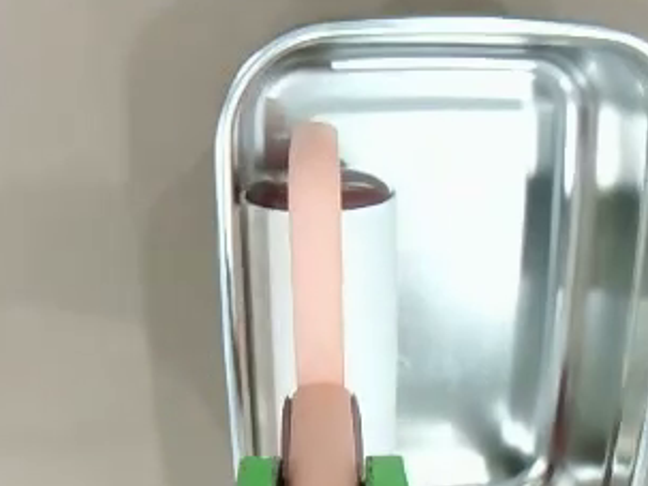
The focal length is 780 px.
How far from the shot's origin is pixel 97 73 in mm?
223

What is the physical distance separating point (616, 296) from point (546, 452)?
0.074 meters

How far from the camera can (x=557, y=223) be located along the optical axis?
0.254 meters

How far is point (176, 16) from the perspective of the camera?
222 mm

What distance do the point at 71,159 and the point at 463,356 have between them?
14.6cm

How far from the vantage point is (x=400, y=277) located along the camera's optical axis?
254 mm

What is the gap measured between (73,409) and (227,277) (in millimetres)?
99

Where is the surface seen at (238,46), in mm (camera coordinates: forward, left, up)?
(227, 25, 59)

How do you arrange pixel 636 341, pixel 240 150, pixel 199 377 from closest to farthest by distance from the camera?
pixel 240 150 < pixel 636 341 < pixel 199 377

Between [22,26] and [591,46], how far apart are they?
0.162m

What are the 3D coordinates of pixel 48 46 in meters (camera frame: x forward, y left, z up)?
(0.218, 0.082, 0.060)

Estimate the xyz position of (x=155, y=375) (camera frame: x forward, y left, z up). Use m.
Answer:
(0.251, 0.056, -0.044)

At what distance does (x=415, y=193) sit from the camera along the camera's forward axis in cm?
24.6

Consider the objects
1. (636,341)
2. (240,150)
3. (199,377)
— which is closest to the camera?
(240,150)

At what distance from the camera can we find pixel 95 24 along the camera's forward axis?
0.718 feet

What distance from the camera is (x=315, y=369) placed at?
156 millimetres

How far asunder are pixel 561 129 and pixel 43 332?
0.595ft

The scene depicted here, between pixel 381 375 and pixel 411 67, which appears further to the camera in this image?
pixel 411 67

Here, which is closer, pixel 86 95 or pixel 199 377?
pixel 86 95

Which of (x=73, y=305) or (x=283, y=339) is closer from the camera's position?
(x=283, y=339)

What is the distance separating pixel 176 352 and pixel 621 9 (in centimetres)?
18.7

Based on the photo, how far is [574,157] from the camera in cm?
24.5

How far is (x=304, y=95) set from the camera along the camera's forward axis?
0.757 ft
